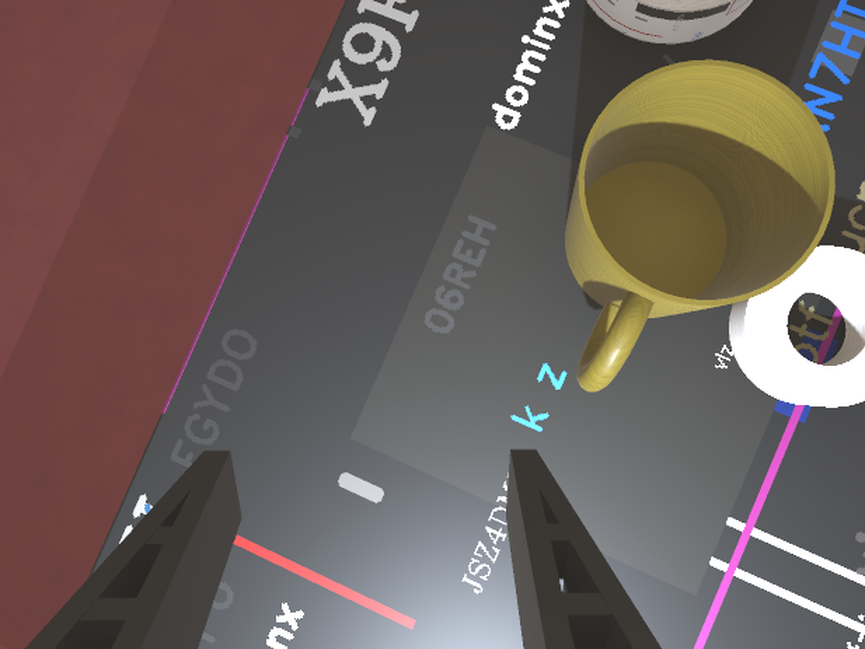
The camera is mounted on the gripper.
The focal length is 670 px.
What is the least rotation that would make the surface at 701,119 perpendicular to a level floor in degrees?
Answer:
3
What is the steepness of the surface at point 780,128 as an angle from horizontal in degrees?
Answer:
88
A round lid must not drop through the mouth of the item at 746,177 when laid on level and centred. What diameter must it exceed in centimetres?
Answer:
7.4
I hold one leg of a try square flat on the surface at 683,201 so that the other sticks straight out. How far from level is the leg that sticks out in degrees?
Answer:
90
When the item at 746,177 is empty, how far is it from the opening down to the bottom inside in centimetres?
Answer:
8.3
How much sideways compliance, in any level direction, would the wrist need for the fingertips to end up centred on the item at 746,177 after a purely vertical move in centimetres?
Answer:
11.6
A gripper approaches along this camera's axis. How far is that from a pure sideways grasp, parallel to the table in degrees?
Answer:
83
